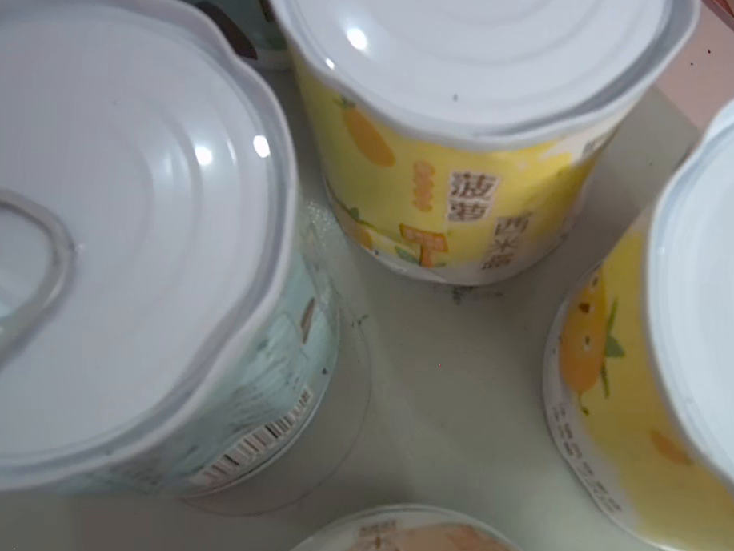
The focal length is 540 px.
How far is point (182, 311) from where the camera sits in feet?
0.26

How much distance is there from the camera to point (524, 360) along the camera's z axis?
0.13 meters

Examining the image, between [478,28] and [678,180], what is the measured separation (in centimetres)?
4.0

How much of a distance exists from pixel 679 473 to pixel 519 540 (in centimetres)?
5.5

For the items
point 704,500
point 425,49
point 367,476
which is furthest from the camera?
point 367,476

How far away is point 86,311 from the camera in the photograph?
0.08 meters

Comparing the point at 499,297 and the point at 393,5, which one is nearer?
the point at 393,5

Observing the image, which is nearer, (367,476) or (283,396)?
(283,396)

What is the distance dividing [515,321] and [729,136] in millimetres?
66

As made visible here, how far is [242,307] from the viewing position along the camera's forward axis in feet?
0.26

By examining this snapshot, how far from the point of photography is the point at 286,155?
85mm

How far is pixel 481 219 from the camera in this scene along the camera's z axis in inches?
4.18

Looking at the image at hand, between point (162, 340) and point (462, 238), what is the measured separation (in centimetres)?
6.3

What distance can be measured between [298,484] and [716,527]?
0.09 meters

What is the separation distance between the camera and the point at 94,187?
8.7cm

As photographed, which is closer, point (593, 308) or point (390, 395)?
point (593, 308)

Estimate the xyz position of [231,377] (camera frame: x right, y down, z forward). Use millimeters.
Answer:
(-19, 14, 79)

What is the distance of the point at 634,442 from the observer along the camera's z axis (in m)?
0.08

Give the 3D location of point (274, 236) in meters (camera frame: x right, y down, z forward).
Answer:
(-0.013, -0.005, 0.082)

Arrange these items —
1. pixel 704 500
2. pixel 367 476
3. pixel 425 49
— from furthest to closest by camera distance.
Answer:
pixel 367 476, pixel 425 49, pixel 704 500

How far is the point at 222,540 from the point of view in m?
0.12

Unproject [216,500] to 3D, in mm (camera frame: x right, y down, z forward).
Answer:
(-35, 50, 127)

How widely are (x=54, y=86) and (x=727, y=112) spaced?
0.341 feet
